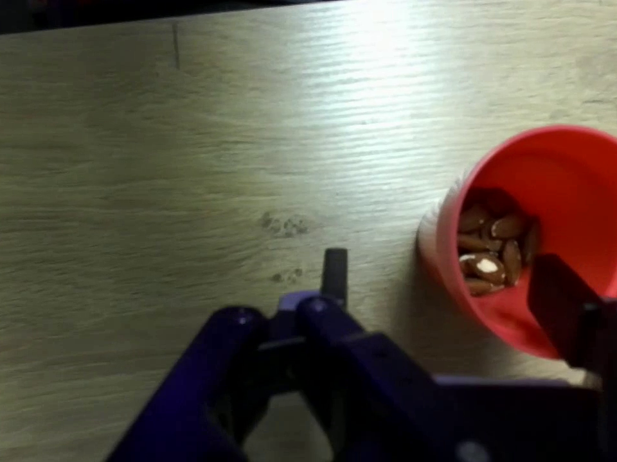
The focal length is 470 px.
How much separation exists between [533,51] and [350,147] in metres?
0.116

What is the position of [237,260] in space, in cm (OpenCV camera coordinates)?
(-3.8, 1.6, 25.8)

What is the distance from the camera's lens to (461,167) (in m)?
0.256

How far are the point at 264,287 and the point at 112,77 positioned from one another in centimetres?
14.0

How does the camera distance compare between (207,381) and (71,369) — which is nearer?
(207,381)

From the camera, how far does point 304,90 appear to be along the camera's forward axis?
0.855 ft

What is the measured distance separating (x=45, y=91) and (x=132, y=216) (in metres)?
0.082

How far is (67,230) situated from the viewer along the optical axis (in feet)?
0.861

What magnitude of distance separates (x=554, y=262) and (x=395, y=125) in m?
0.135

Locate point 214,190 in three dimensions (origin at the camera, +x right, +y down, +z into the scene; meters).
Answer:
(-0.051, -0.022, 0.260)

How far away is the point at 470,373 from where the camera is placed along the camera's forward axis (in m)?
0.251

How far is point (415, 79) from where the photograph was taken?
25.8 centimetres

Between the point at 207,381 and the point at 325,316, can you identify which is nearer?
the point at 207,381

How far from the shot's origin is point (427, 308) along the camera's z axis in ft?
0.832

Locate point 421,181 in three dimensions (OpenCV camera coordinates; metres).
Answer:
(0.063, -0.028, 0.256)

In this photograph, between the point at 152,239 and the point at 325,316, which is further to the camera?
the point at 152,239

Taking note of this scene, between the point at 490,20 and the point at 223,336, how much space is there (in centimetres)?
23.9

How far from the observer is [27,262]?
10.34 inches

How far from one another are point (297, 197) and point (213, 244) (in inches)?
2.05

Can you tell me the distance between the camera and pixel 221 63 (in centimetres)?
26.3

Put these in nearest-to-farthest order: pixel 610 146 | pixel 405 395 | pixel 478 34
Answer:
pixel 405 395
pixel 610 146
pixel 478 34

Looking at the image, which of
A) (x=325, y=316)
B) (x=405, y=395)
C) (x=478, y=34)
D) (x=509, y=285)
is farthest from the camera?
(x=478, y=34)

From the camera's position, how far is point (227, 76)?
26.3 cm
